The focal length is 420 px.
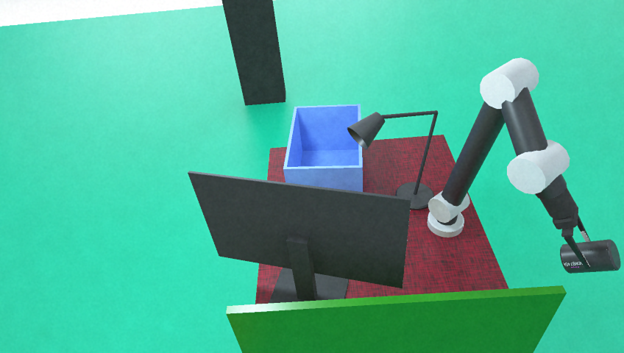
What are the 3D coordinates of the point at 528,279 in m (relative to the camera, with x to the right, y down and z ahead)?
(1.092, 0.521, 2.122)

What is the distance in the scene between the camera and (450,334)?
3.484 ft

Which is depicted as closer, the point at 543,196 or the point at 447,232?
the point at 543,196

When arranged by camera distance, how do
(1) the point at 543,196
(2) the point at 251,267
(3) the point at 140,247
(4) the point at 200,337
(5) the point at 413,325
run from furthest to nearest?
(3) the point at 140,247
(2) the point at 251,267
(4) the point at 200,337
(5) the point at 413,325
(1) the point at 543,196

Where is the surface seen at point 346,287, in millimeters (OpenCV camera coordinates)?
(104, 338, 1276)

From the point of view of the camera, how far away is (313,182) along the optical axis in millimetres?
1423

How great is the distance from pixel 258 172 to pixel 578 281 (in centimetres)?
196.9

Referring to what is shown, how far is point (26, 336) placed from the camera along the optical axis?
2.126m

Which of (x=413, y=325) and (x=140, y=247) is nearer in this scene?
(x=413, y=325)

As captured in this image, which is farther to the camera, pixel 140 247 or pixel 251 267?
pixel 140 247

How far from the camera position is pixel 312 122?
170.5 centimetres

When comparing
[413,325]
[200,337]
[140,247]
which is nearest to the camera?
[413,325]

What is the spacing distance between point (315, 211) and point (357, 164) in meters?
0.727

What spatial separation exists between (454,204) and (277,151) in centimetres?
80.4

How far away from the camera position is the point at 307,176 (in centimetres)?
140.5

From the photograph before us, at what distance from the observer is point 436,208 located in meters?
1.354

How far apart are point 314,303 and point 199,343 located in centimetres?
127.6

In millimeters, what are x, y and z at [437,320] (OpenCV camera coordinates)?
(302, 347, 1015)

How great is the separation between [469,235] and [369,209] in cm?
59.4

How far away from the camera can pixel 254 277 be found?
7.462 feet

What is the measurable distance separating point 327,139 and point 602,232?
1.677 m

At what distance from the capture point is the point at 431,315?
1.002 meters

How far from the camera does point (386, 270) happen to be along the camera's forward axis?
1.098 m
